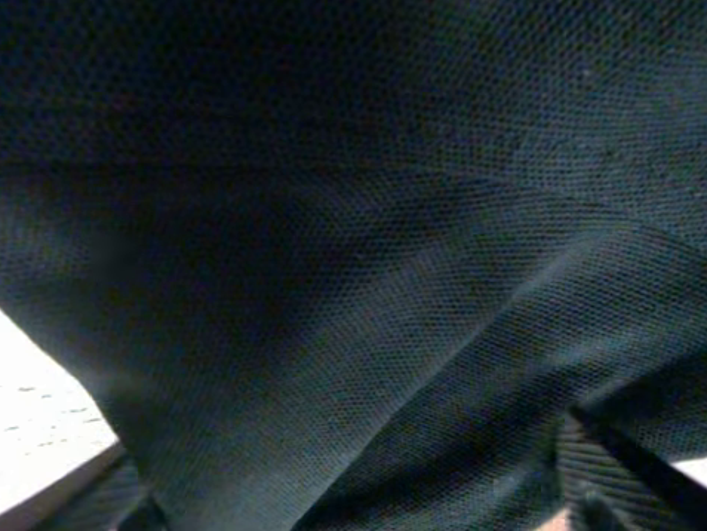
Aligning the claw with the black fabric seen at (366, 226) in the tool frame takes 0.0 inches left and 1.9 inches up.
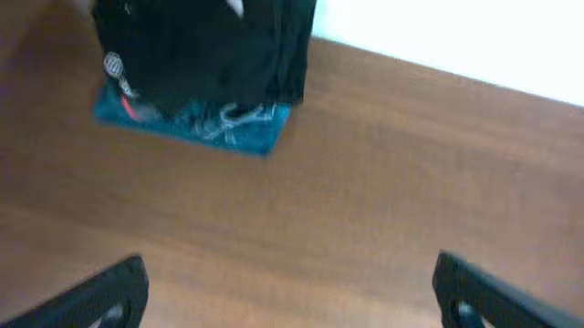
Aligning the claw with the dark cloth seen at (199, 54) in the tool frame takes 4.4 inches left and 1.4 inches up.
